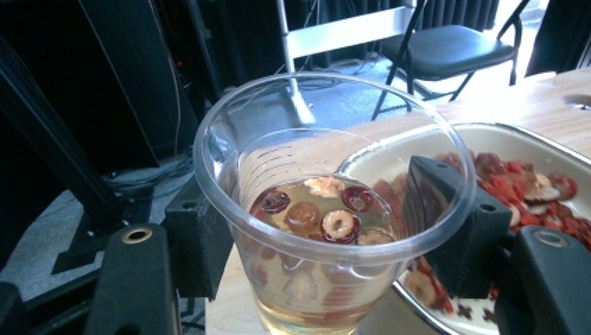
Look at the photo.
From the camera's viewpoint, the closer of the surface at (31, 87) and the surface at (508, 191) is the surface at (508, 191).
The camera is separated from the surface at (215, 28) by 188 cm.
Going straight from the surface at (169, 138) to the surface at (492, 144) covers 142 cm.
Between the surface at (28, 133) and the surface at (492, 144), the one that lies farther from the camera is the surface at (28, 133).
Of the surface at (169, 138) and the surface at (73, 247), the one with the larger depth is the surface at (169, 138).
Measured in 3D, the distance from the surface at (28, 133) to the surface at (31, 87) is 15 cm.
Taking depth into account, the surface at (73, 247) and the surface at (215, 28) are 143 cm apart.
